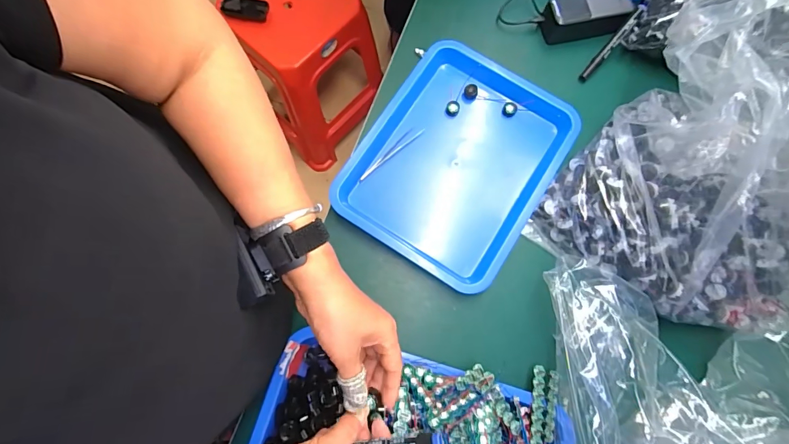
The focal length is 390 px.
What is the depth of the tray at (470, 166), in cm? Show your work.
Opposite edges: (513, 73), (396, 252)
Real size ≈ 31.7 cm
Size in the image = √((513 - 396)² + (252 - 73)²) = 214 px
Distance = focal length × real size / size in the image = 390 × 31.7 / 214 = 57.8 cm
